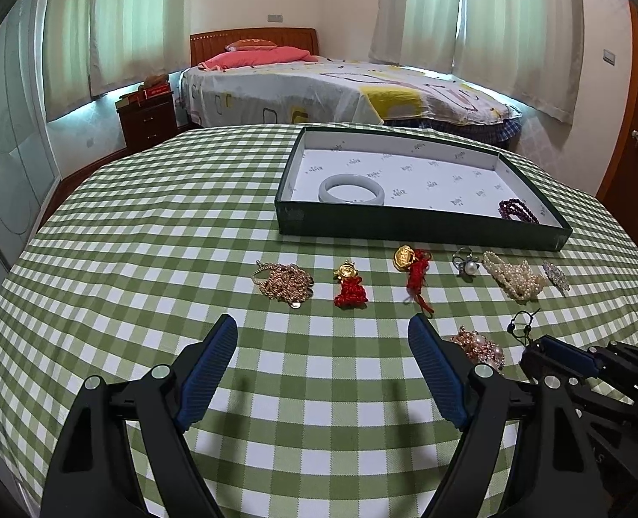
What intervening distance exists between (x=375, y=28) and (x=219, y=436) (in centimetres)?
251.4

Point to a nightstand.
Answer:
[148, 115]

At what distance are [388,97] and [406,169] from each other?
343mm

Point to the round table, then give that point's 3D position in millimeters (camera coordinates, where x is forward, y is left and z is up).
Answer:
(110, 273), at (186, 192, -16)

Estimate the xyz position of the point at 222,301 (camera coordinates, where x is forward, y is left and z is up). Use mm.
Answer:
(177, 68, -30)

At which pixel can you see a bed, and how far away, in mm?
[323,89], 571 mm

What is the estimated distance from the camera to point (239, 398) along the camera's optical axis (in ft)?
0.421

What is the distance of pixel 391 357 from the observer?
149 mm

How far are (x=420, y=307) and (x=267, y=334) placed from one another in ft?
0.347

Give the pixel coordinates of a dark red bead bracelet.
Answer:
(518, 210)

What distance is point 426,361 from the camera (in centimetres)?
9.1

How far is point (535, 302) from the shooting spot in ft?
0.565

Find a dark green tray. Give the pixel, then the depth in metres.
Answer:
[417,231], 0.215 metres

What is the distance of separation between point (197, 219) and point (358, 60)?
2.523 metres

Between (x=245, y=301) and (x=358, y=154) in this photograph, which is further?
(x=358, y=154)

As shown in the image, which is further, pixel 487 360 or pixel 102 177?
pixel 102 177

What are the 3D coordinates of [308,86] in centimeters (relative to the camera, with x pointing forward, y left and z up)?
(60.6, 2.9, 46.7)

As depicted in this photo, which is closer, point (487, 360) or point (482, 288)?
point (487, 360)

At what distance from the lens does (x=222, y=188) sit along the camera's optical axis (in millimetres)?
286

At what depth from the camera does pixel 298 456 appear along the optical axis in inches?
4.18

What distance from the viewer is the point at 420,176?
1.040ft

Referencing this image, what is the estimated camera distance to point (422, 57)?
138.0cm

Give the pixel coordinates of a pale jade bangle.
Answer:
(351,189)
